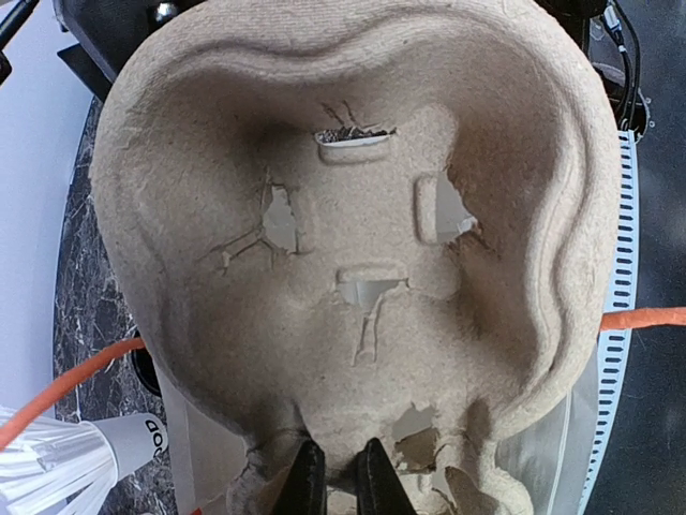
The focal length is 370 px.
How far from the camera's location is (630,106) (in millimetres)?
287

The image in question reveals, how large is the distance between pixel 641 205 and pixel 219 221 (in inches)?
15.69

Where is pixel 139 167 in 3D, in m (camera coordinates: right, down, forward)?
(-0.037, -0.017, 0.063)

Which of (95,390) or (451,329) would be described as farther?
(95,390)

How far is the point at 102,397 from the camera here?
1.548ft

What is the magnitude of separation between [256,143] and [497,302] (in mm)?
70

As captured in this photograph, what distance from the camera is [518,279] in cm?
6.7

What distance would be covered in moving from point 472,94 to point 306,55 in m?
0.034

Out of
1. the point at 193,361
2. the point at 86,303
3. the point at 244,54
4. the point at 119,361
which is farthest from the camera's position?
the point at 86,303

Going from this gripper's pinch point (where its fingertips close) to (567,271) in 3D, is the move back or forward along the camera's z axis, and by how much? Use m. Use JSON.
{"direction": "back", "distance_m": 0.036}

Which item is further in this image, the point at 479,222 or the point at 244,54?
the point at 479,222

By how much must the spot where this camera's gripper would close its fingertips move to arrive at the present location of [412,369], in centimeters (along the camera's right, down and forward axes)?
(1.7, -2.6, -0.3)

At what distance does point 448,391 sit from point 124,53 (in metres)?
0.109

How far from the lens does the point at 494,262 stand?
0.078 meters

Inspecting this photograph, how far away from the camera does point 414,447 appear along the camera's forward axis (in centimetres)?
8.8

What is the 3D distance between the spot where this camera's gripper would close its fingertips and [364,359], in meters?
0.029

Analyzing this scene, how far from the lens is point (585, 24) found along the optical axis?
25.0 centimetres

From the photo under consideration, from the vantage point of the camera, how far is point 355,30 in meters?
0.048

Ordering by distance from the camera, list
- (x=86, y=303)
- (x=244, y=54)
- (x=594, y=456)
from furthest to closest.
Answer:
(x=86, y=303), (x=594, y=456), (x=244, y=54)

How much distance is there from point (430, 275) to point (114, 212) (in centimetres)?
8.0

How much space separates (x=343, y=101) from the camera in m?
0.066

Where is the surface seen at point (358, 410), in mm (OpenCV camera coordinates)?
(6, 37, 84)

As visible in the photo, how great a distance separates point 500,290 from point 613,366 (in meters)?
0.329

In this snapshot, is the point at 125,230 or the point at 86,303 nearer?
the point at 125,230

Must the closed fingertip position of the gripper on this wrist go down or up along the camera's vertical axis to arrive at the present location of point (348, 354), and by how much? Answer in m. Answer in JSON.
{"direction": "up", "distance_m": 0.029}

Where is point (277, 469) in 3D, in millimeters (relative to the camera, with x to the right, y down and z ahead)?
(-15, 54, 83)

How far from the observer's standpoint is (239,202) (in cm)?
9.0
